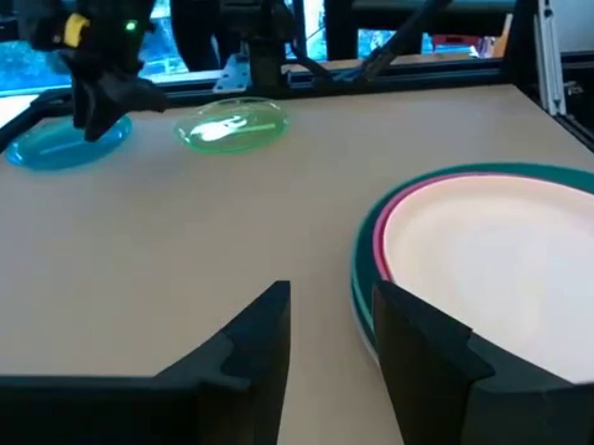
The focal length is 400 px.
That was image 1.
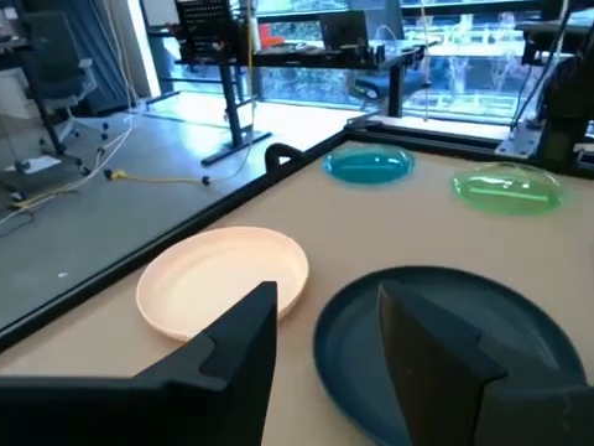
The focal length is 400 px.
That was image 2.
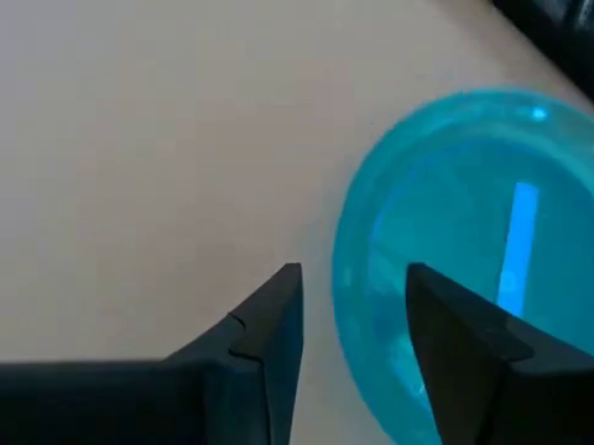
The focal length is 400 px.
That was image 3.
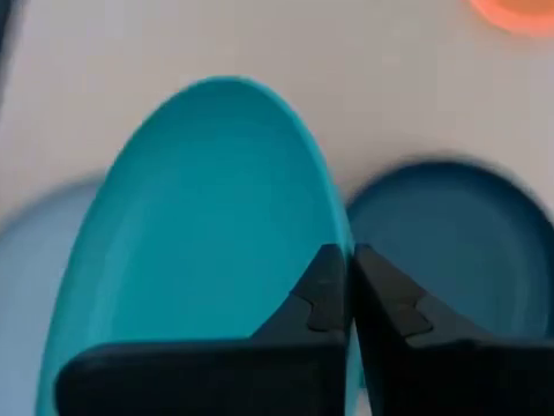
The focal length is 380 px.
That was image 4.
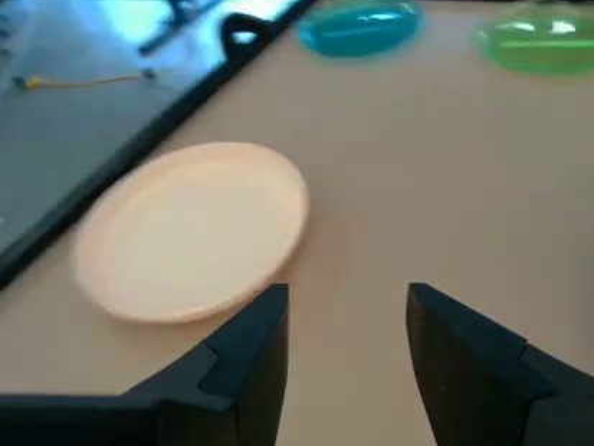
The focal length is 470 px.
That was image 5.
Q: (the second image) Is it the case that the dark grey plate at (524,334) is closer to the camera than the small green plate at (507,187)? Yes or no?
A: Yes.
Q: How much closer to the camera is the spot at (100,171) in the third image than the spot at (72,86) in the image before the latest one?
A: 174 mm.
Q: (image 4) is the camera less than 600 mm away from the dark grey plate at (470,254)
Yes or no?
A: Yes.
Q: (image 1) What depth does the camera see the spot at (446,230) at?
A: 290 mm.
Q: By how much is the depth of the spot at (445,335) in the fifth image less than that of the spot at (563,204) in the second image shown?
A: 446 mm.
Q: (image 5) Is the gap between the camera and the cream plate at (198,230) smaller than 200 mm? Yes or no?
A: No.
